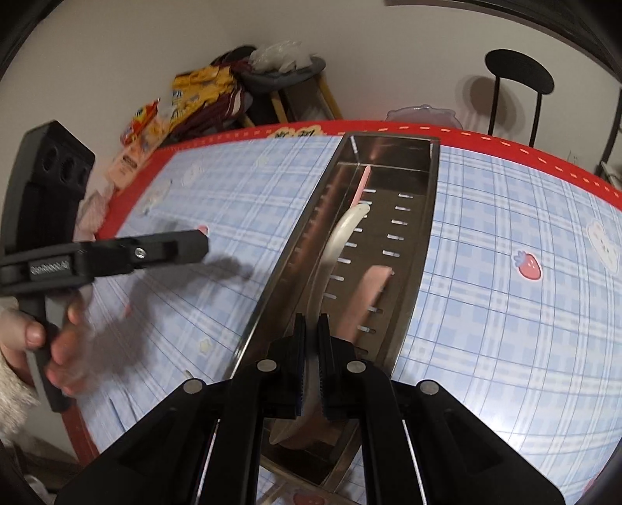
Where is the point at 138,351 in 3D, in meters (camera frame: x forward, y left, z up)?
(0.227, 0.214, -0.117)

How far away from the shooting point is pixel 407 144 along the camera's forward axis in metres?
0.198

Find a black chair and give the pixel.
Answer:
[519,78]

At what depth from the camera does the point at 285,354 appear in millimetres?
89

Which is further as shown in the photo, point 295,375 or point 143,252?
point 143,252

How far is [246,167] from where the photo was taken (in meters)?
0.322

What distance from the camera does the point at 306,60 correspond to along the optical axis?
24.58 inches

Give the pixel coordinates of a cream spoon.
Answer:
(342, 237)

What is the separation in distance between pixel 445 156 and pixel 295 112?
42.62 inches

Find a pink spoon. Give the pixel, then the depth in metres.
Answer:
[367,295], 0.177 metres

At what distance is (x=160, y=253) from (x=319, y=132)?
28.0cm

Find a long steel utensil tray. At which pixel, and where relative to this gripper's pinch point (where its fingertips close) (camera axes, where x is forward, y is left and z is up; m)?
(421, 241), offset (0.011, -0.070, 0.047)

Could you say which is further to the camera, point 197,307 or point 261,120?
point 261,120

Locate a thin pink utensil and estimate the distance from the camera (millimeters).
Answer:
(362,185), 229 millimeters

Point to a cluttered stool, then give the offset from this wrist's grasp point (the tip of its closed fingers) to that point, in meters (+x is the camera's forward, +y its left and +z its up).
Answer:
(279, 74), offset (0.534, 0.108, 0.693)

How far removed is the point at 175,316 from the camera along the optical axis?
0.232 metres

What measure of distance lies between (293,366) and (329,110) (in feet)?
3.898

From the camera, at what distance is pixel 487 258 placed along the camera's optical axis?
6.08 inches

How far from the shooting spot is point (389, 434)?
1.82 inches

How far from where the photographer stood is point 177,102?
0.627 metres

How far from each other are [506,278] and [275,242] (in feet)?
0.693

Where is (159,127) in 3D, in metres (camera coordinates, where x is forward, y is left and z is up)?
(0.576, 0.484, 0.422)

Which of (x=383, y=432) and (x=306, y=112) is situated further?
(x=306, y=112)
